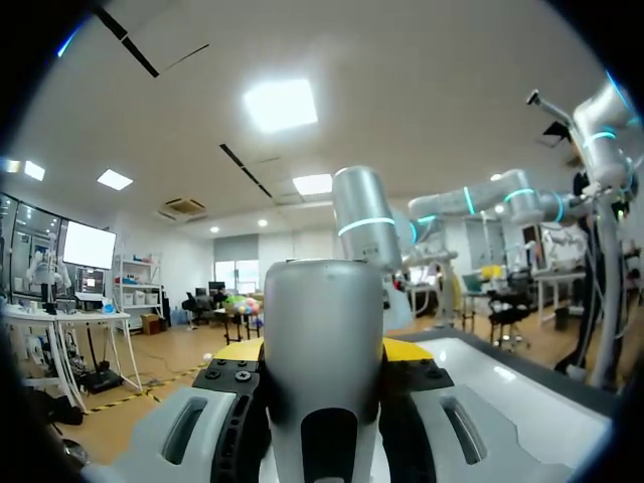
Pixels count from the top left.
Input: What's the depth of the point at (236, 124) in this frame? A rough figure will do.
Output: 182 centimetres.
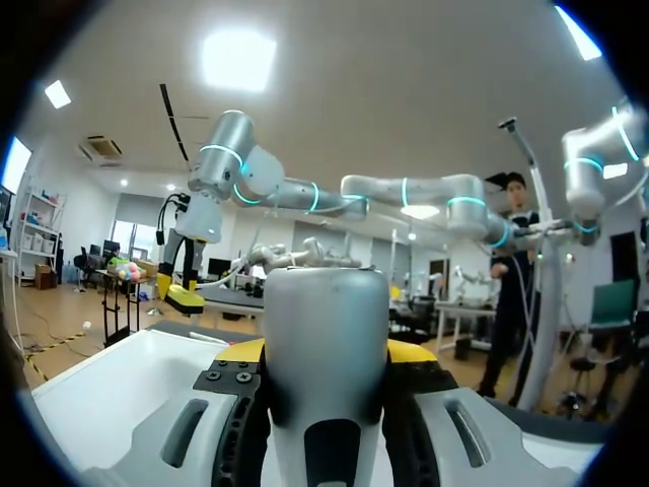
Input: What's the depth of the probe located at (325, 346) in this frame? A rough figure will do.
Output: 7 centimetres.
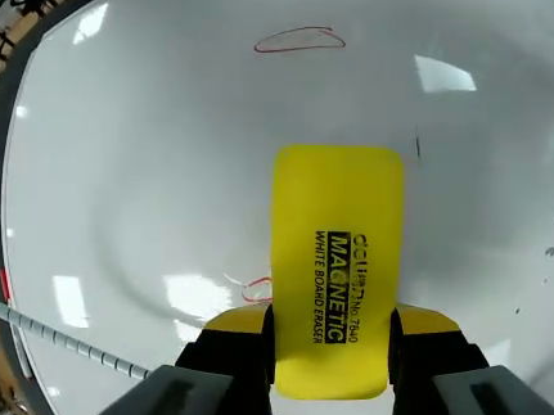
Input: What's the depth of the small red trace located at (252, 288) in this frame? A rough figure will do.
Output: 16 centimetres.
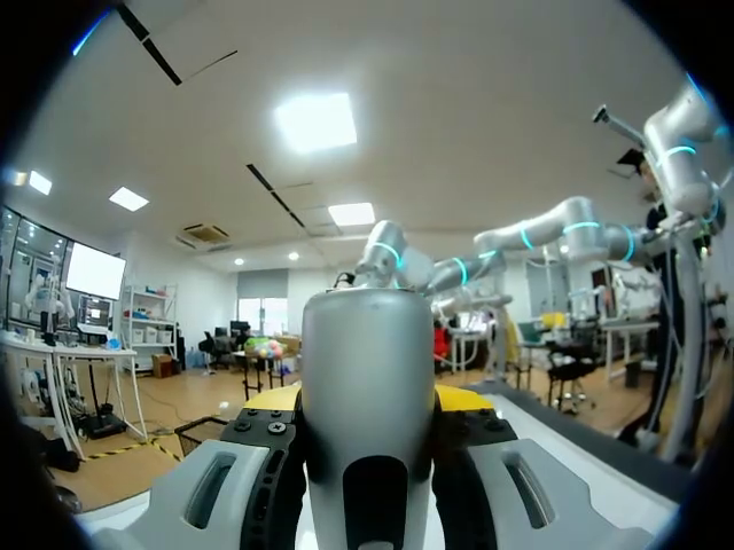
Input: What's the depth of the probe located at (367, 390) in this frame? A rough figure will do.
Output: 7 centimetres.
